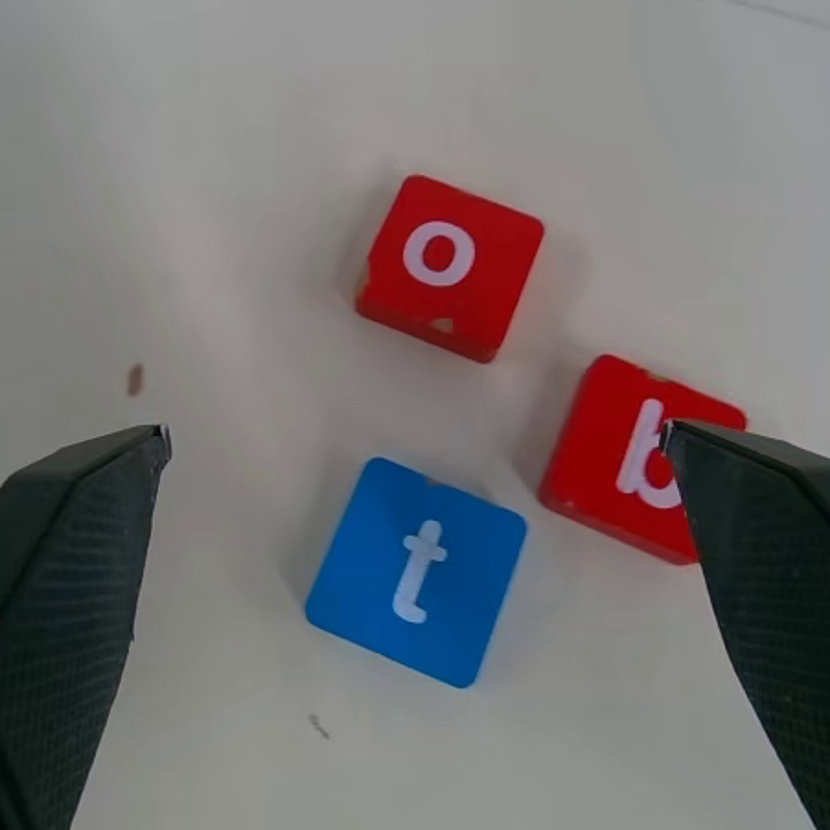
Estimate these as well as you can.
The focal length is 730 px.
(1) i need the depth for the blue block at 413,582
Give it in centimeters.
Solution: Around 13.5 centimeters
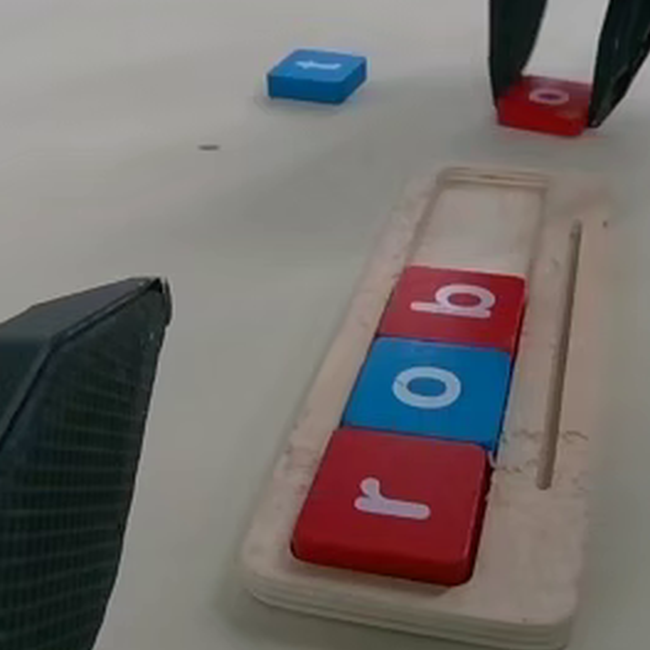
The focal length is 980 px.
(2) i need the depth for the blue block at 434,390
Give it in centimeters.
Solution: Around 22.8 centimeters
